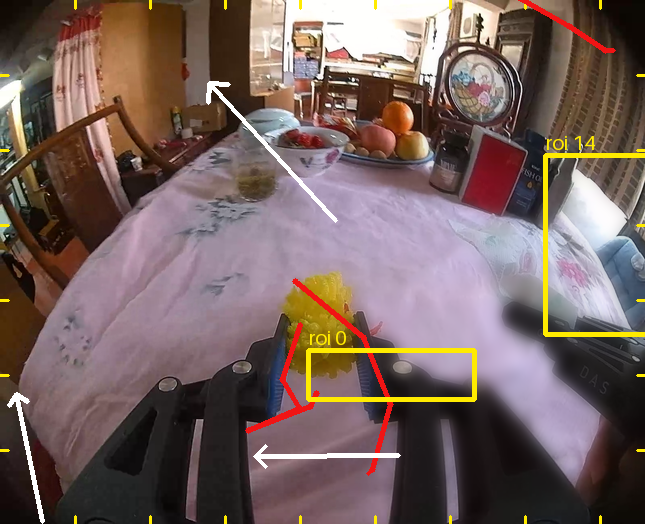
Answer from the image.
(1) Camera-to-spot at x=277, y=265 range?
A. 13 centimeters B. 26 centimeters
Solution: B. 26 centimeters
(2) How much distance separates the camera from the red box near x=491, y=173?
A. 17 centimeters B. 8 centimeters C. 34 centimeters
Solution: C. 34 centimeters
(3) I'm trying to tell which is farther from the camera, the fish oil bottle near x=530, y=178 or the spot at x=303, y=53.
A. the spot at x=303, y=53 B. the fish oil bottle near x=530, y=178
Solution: A. the spot at x=303, y=53
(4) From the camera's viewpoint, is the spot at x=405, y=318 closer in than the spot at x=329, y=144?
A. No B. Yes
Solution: B. Yes
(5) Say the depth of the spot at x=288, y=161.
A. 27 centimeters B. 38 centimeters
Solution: B. 38 centimeters
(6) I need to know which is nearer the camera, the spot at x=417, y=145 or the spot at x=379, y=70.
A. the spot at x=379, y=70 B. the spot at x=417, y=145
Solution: B. the spot at x=417, y=145
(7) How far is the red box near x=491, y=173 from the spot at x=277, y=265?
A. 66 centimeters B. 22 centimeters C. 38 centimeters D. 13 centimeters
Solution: C. 38 centimeters
